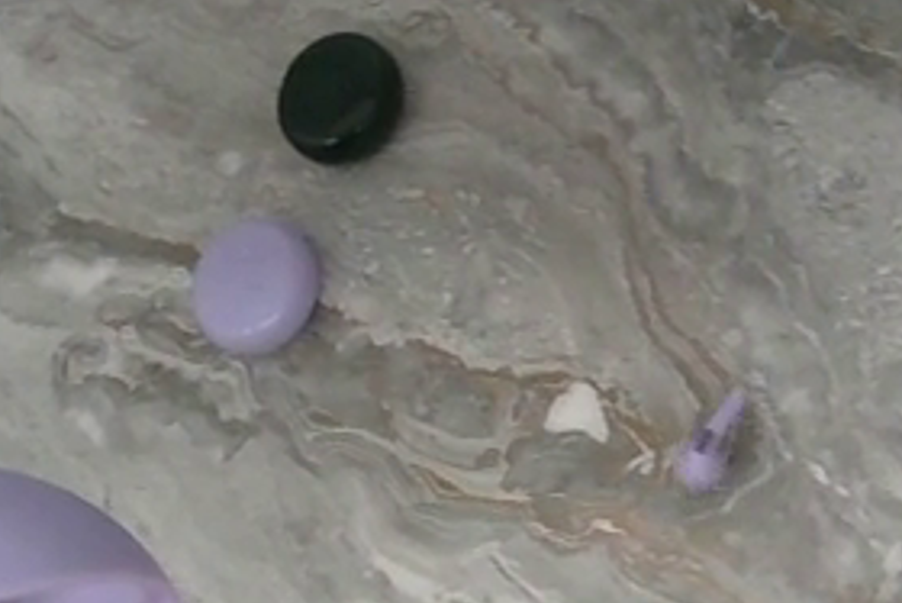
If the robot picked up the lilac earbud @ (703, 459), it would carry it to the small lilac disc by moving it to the left in the frame.
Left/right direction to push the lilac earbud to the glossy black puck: left.
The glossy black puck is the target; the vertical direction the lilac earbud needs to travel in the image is up.
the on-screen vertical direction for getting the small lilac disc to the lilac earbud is down
